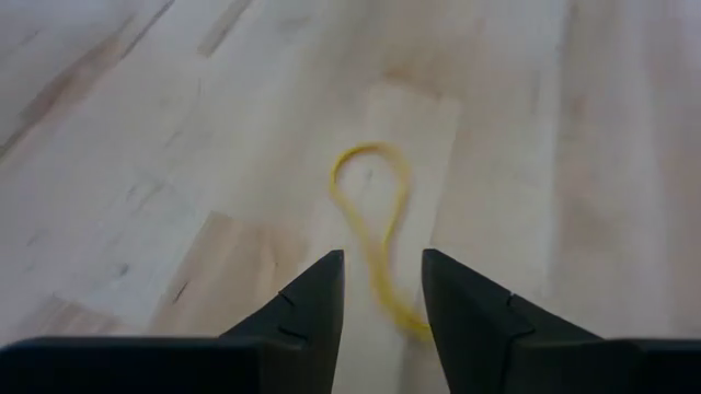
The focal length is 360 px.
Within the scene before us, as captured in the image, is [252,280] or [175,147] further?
[175,147]

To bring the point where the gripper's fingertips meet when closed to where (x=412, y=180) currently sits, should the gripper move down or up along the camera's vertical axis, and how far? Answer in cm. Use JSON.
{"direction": "up", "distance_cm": 2.8}

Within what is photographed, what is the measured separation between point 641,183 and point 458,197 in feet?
0.27

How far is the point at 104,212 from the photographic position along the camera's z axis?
0.14 metres

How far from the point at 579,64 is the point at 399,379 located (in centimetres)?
18.5

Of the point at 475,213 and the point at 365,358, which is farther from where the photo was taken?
the point at 475,213

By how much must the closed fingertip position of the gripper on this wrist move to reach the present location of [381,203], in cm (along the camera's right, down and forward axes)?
(0.2, -1.8, 3.6)

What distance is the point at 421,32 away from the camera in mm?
200

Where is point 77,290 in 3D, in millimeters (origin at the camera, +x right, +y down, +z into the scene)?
(-100, 33, 128)

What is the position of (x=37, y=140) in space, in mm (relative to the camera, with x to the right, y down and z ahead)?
(-144, -28, 160)

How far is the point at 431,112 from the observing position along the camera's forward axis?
0.17 m

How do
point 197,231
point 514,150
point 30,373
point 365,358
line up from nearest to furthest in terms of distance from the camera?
point 30,373 < point 365,358 < point 197,231 < point 514,150

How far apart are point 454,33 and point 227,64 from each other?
12.6 cm

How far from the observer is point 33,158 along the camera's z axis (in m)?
0.16

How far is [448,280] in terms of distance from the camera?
0.279 ft

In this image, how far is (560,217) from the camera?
0.14 metres

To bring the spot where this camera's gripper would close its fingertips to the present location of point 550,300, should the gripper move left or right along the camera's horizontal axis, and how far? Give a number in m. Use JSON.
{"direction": "right", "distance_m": 0.061}

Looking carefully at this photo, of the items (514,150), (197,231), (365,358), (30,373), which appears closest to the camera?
(30,373)

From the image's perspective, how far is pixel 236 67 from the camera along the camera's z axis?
185 mm

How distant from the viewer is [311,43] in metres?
0.20

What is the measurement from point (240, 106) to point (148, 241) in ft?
0.24

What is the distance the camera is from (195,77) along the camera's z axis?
18.1 cm

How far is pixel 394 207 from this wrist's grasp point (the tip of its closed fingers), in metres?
0.04

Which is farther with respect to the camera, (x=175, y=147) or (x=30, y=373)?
(x=175, y=147)

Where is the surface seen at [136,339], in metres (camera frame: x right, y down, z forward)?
(-0.022, 0.014, 0.035)

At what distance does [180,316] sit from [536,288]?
12.8 cm

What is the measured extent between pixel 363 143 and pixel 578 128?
0.10 metres
